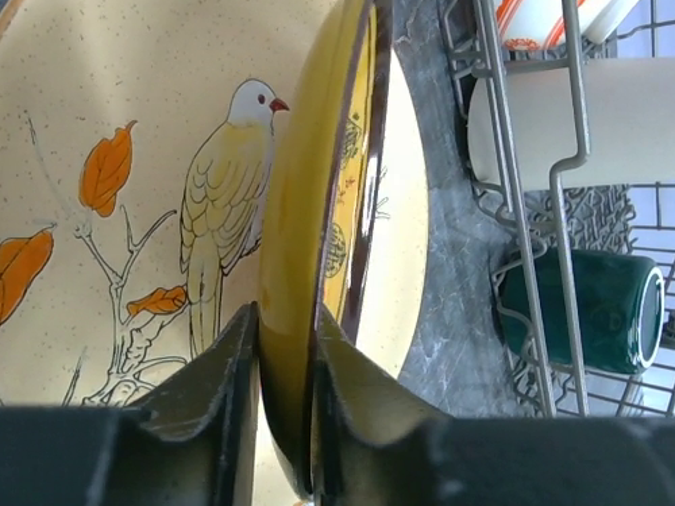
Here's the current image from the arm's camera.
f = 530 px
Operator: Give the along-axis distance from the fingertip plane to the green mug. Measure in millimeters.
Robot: 115 millimeters
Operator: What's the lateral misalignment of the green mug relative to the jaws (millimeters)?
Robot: right by 217 millimeters
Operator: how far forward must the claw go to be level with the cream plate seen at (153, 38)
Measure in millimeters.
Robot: 60 millimeters
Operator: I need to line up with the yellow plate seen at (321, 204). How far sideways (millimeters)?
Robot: right by 8 millimeters
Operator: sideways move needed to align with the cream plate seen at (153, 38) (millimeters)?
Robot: left by 37 millimeters
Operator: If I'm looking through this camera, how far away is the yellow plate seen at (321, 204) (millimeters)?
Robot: 103 millimeters
